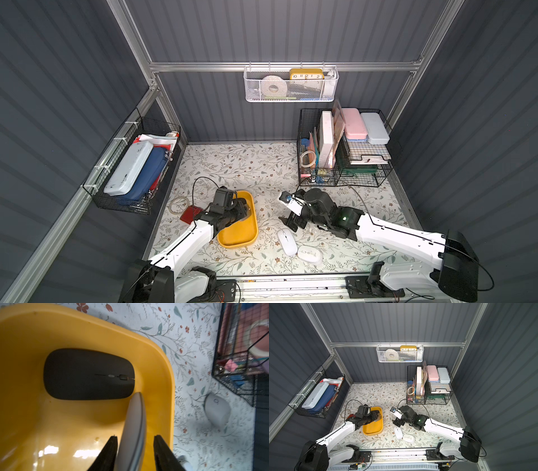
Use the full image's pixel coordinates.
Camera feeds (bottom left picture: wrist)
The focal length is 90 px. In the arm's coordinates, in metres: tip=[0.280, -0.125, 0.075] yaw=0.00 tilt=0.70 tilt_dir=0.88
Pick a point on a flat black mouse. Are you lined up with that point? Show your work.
Flat black mouse: pixel (87, 374)
Spot straight below the gripper: (134, 440)
Gap right in the image ≈ -0.042 m
Gap up in the image ≈ 0.065 m
Image right, in the arm's axes = (cos(yaw), sin(yaw)) = (cos(0.00), sin(0.00)) = (1.000, 0.000)
Image up, in the arm's axes = (-sin(yaw), cos(yaw)) = (0.000, 1.000)
Move = gap right · image right + gap up · image up = -0.042 · (1.000, 0.000) + 0.065 · (0.000, 1.000) = (-0.042, 0.065) m
Target = tip + move = (0.280, -0.125) + (-0.042, 0.065) = (0.238, -0.060) m
Distance to move = √((-0.042)² + 0.065²) = 0.077 m
Lined up (within 0.02 m)? 0.077 ≥ 0.02, so no
